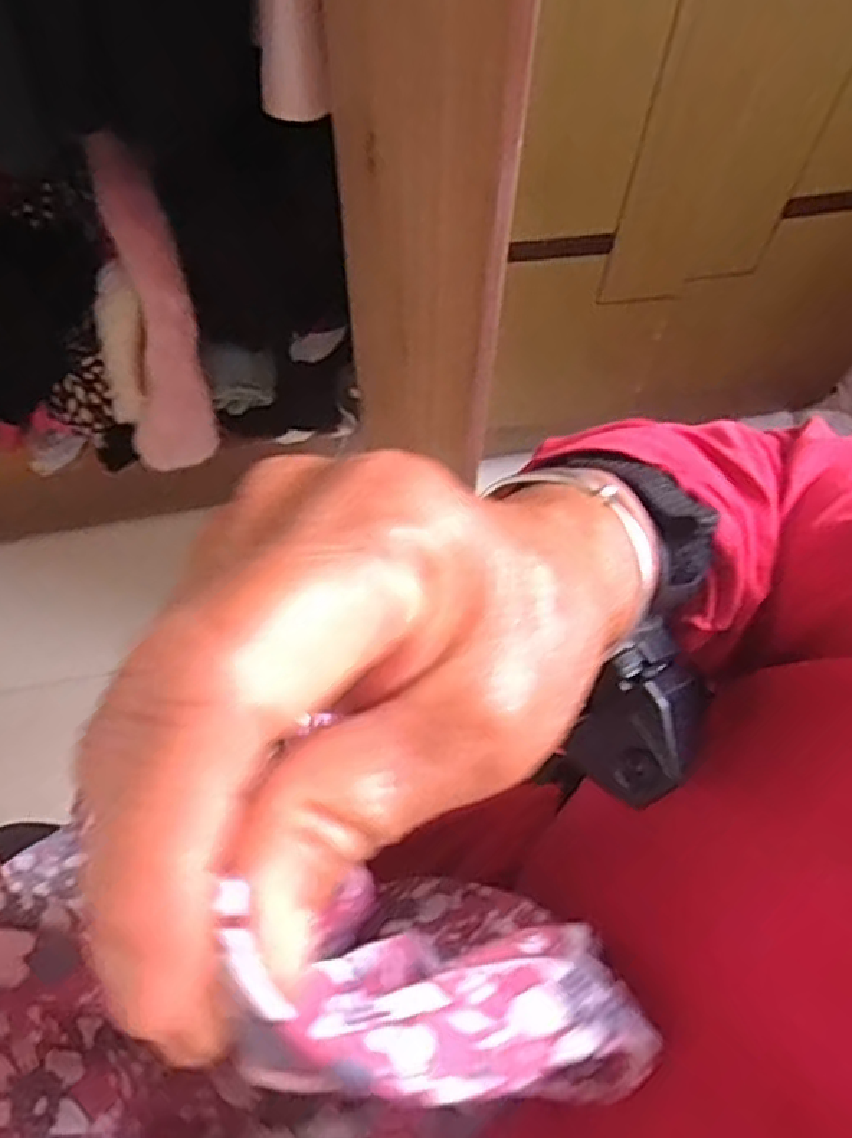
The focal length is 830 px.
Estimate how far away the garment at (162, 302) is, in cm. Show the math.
Edge pixels: (109, 132), (169, 471)
True span ~ 40.8 cm
Span in the image = sqrt((169 - 109)**2 + (471 - 132)**2) = 344 px
Distance = focal length * true span / span in the image = 830 * 40.8 / 344 = 98.4 cm
